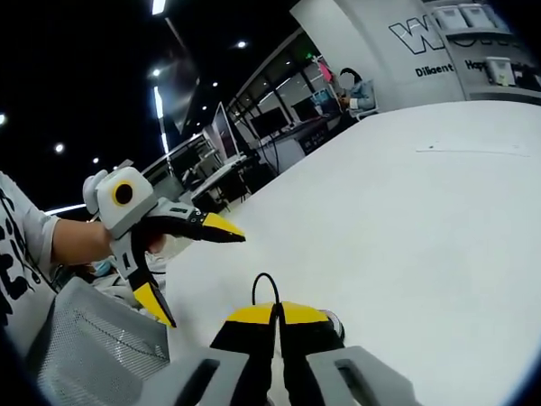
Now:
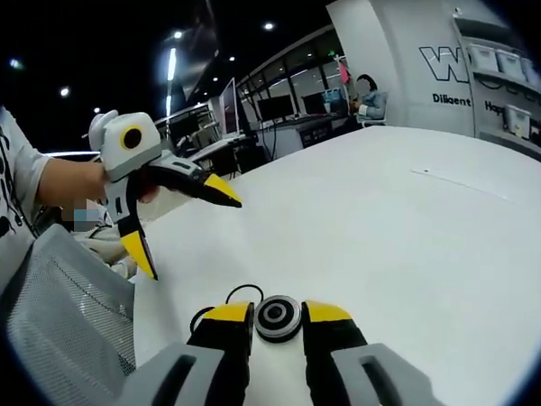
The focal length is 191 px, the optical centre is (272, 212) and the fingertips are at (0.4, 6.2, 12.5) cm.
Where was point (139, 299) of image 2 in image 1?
[172, 339]
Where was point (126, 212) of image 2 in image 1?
[134, 266]
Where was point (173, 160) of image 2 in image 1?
[170, 206]
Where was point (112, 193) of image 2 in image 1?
[118, 250]
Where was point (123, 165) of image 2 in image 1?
[122, 222]
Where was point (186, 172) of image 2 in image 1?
[183, 217]
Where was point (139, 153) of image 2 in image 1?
[134, 208]
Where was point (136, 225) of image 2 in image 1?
[147, 276]
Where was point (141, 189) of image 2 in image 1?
[145, 240]
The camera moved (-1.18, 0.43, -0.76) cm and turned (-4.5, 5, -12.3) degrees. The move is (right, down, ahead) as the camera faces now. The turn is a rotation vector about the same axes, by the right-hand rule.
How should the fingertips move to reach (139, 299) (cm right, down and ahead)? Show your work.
Match in image 1: (172, 339)
Lens distortion: too large to triangulate
Depth by eye: about 21.8 cm
Right of the camera: about -20.3 cm
Down from the camera: about 13.3 cm
Offset = (right, down, depth) - fingertips = (-20.3, 13.3, 21.8) - (0.4, 6.2, 12.5) = (-20.7, 7.1, 9.3) cm
Would the fingertips close on that exact spot? no
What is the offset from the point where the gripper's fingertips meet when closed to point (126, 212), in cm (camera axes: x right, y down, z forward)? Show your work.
Match in image 1: (134, 266)
Lens distortion: large, but it has little effect on this depth
Corrected for the turn = (134, 266) rotated by (4.5, -5, 12.3) degrees = (102, 220)
Disparity in x = 102 - 126 = -24 px
Pixels from centre = 102 - 272 = -170 px
Depth = (focal length * move right - pixels from centre * move ahead) / disparity = (191 * (-1.18) - (-170) * (-0.76)) / (-24) = (-225.38 - 129.2) / (-24) = -354.58 / (-24) = 14.8 cm
Right of the camera: about -14.3 cm
Down from the camera: about 0.0 cm
Offset = (right, down, depth) - fingertips = (-14.3, 0.0, 14.8) - (0.4, 6.2, 12.5) = (-14.7, -6.2, 2.3) cm
Would the fingertips close on that exact spot? no
